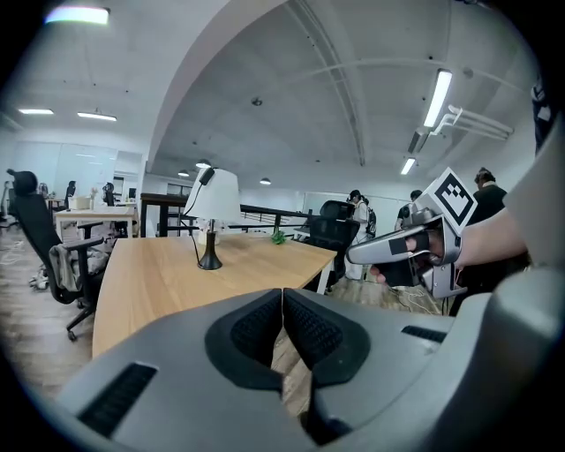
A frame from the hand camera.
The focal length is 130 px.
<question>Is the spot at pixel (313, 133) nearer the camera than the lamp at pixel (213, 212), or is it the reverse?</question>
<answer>The lamp at pixel (213, 212).</answer>
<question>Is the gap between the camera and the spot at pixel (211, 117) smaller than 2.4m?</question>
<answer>No.</answer>
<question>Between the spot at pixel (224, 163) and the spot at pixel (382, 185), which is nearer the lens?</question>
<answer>The spot at pixel (382, 185).</answer>
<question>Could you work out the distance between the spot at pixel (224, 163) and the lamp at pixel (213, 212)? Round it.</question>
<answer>7.3m.</answer>
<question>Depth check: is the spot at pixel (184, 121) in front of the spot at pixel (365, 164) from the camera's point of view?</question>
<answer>Yes.</answer>
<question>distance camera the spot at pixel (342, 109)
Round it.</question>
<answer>2.5m.</answer>
